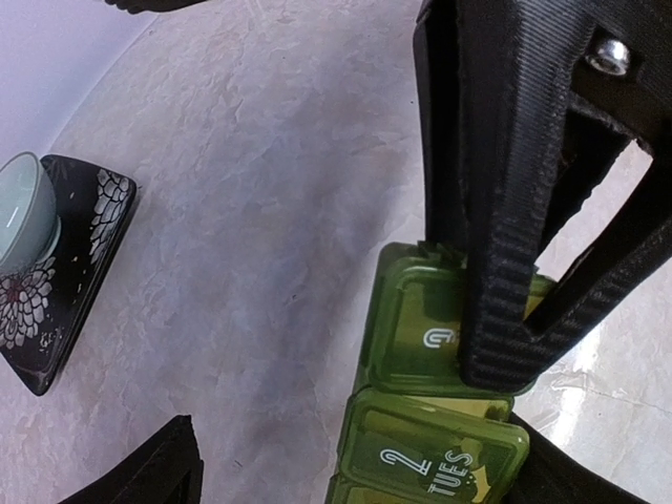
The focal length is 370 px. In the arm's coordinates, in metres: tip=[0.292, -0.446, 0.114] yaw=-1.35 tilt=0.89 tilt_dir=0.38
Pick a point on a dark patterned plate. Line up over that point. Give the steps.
Dark patterned plate: at (45, 299)
Spot straight below the gripper: (341, 436)
Error right in the image ≈ -0.280 m
Error up in the image ≈ 0.077 m
Image right, in the arm's axes = (cos(yaw), sin(yaw)) = (cos(-1.35), sin(-1.35)) = (0.219, -0.976)
Image up, in the arm's axes = (-sin(yaw), cos(yaw)) = (0.976, 0.219)
Move = error right × image right + error up × image up = -0.280 × (0.219, -0.976) + 0.077 × (0.976, 0.219) = (0.014, 0.290) m
New position = tip + move = (0.292, -0.446) + (0.014, 0.290) = (0.306, -0.156) m
Distance to move = √(0.014² + 0.290²) = 0.290 m
Lined up before moving (within 0.02 m)? 0.290 ≥ 0.02, so no
